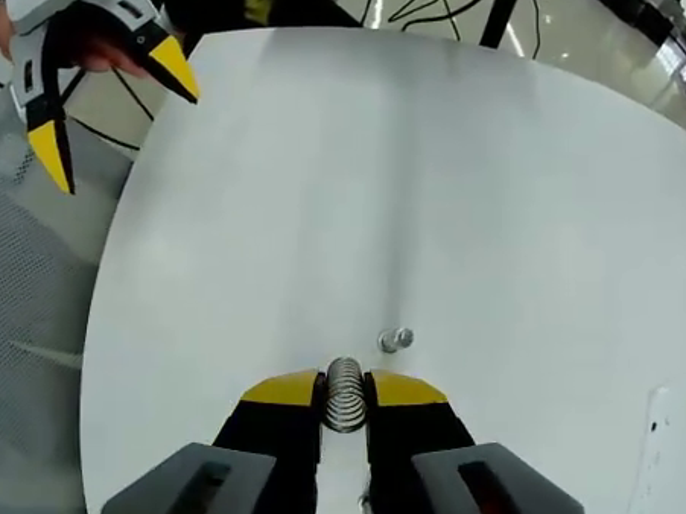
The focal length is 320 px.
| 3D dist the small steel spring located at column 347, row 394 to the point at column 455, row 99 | 31.8cm. |
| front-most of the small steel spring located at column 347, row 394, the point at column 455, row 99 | The small steel spring located at column 347, row 394. |
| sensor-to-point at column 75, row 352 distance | 24.6cm. |
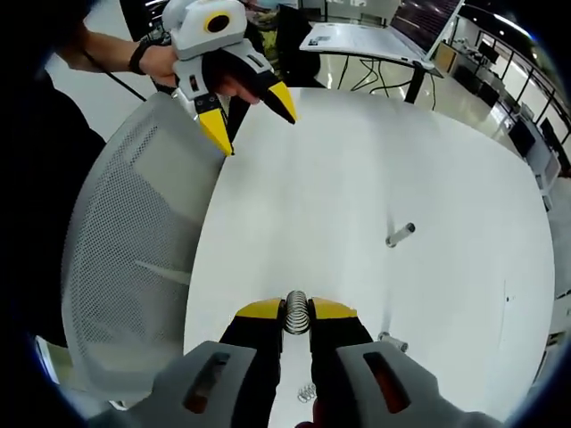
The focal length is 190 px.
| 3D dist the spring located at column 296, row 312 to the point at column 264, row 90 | 20.2cm. |
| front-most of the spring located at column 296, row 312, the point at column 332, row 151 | The spring located at column 296, row 312. |
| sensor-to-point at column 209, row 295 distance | 21.8cm. |
